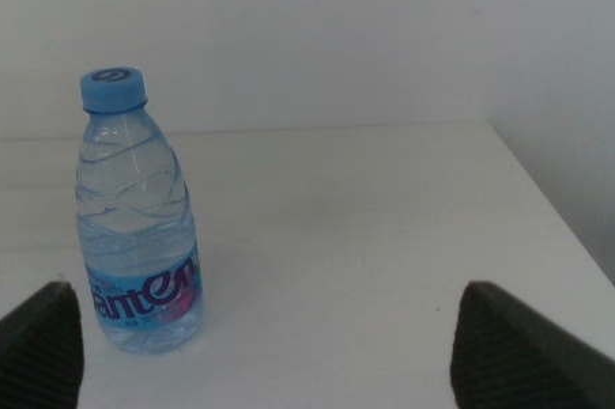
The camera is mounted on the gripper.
What size is the bottle near column 136, row 230 along its longest edge, in inches?
Answer: 7 in
How far back from the lens is the bottle near column 136, row 230, in inches?
Answer: 13 in
